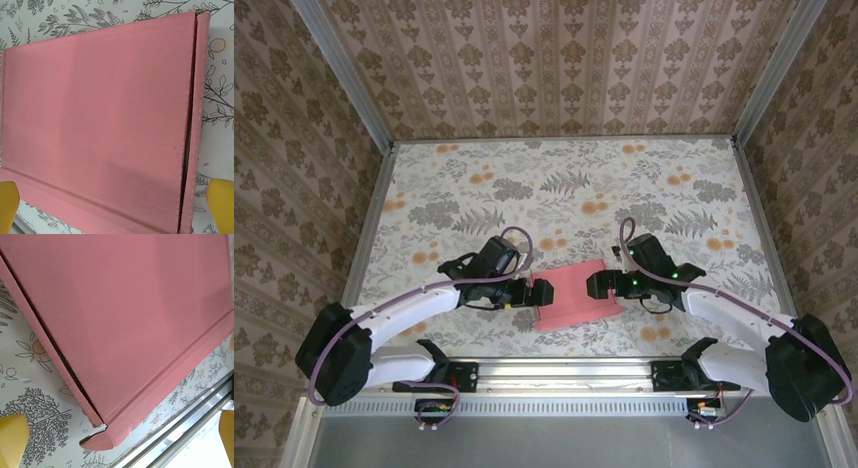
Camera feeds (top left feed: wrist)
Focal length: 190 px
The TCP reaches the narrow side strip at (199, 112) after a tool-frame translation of five centimetres right, three centimetres up and three centimetres forward.
